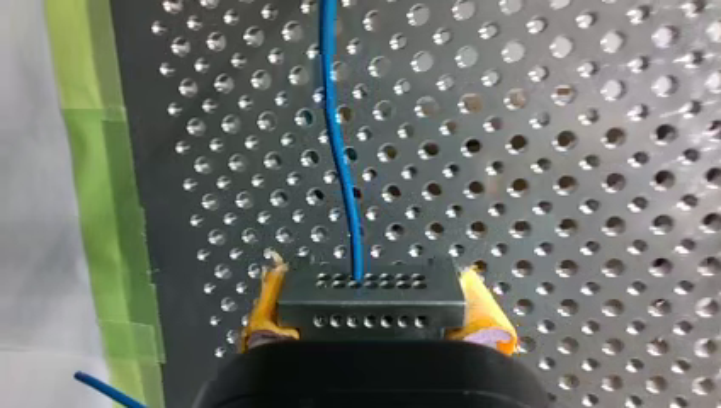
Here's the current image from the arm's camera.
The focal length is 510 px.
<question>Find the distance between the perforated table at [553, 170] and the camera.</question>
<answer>0.234 meters</answer>
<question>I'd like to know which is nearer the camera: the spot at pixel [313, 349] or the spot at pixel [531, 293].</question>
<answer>the spot at pixel [313, 349]</answer>
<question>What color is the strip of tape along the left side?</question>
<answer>The tape is light green.</answer>
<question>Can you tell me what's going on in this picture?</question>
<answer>A close-up view looks over a dark block with rows of holes and a cable running up from it, in front of a shiny metal surface full of round holes.</answer>
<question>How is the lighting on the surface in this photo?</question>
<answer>Bright, with shiny reflections.</answer>
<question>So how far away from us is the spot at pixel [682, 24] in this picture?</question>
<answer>0.209 meters</answer>
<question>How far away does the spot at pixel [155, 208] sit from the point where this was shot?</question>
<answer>0.286 meters</answer>
